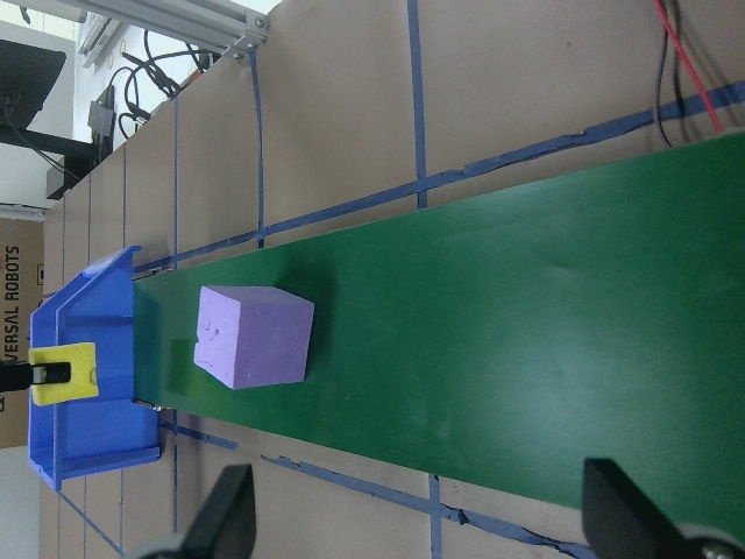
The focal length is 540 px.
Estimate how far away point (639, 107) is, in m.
0.29
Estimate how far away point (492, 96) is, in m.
0.36
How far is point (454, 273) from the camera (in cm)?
29.1
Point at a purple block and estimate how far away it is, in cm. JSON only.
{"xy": [254, 338], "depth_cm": 36.8}
